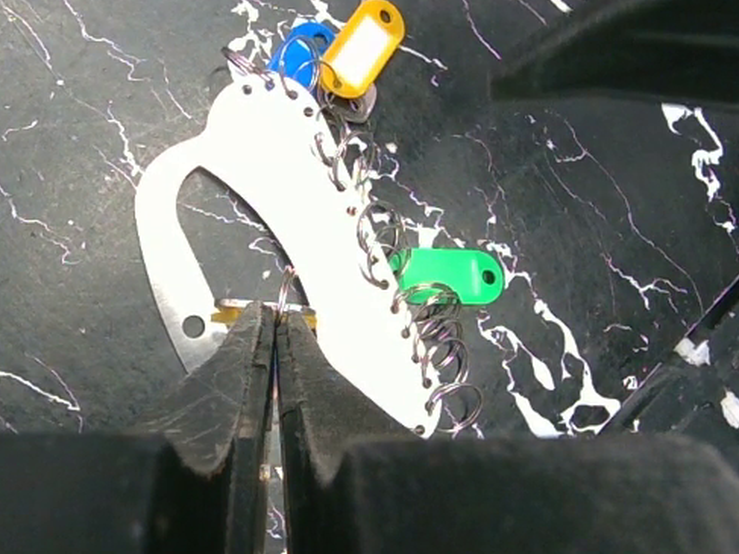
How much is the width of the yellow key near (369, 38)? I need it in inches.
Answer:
Approx. 0.8 inches
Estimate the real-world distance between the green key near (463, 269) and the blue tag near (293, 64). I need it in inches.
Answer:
Approx. 4.1 inches
